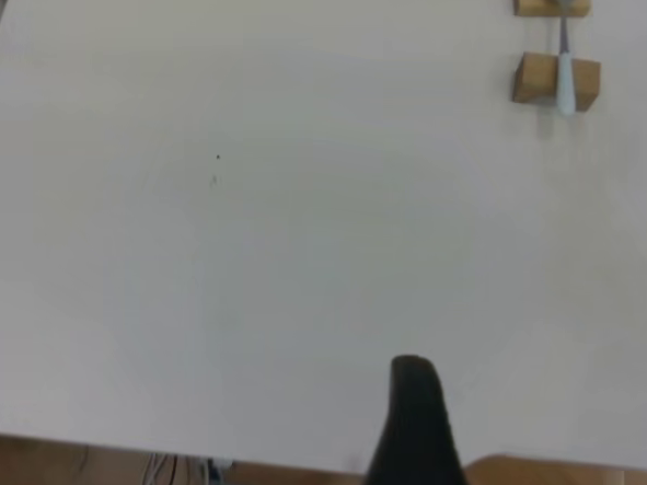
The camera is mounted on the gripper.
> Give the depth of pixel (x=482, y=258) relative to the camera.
about 0.515m
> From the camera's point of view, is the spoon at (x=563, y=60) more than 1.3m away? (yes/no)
no
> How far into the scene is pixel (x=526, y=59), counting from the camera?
about 0.541m
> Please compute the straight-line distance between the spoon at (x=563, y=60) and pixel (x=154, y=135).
about 0.334m
